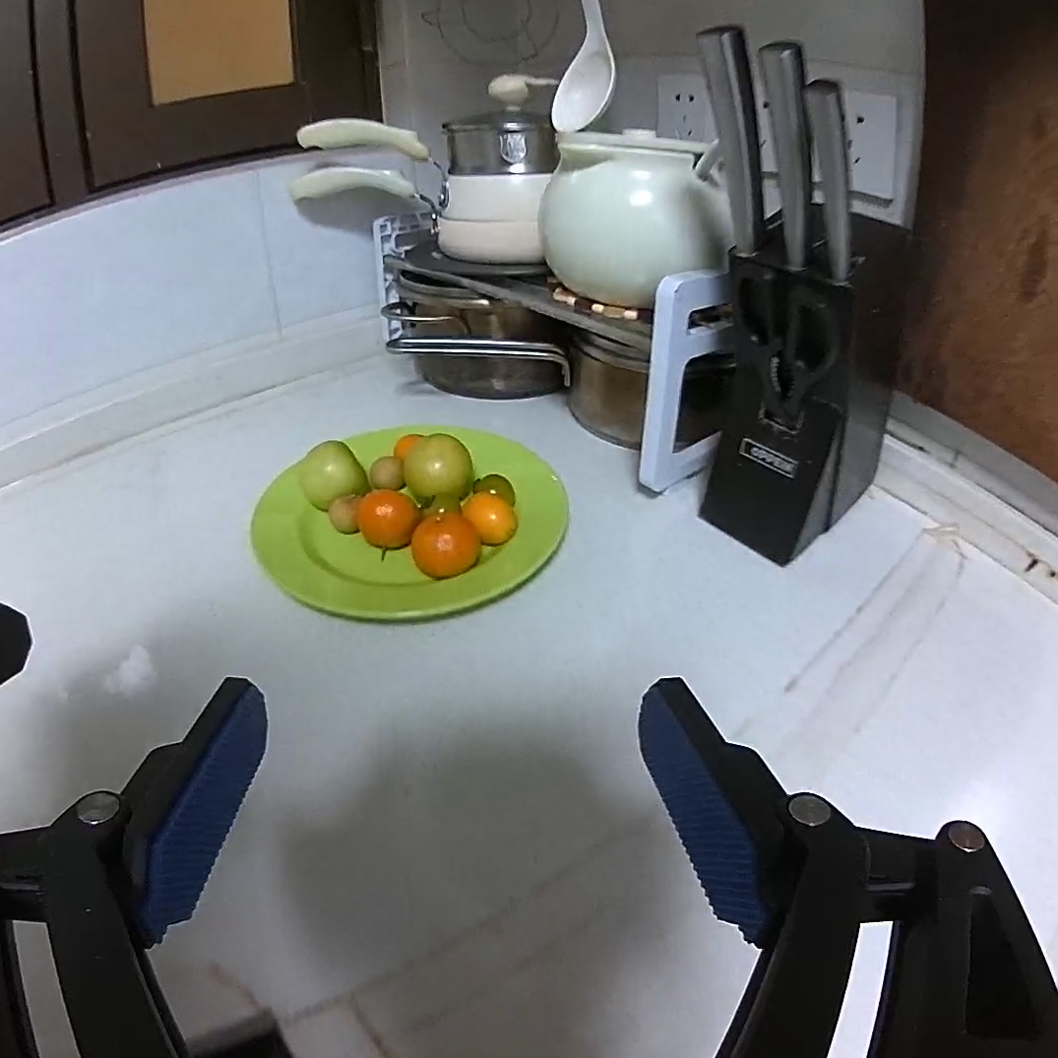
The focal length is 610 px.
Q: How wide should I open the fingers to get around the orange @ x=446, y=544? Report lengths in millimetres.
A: 41 millimetres
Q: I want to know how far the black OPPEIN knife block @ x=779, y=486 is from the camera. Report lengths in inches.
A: 14.0 inches
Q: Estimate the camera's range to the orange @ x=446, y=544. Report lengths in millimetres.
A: 360 millimetres
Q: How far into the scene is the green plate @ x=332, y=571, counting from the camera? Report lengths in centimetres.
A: 38.4 centimetres
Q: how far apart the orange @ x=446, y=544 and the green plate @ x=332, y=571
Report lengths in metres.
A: 0.080 metres
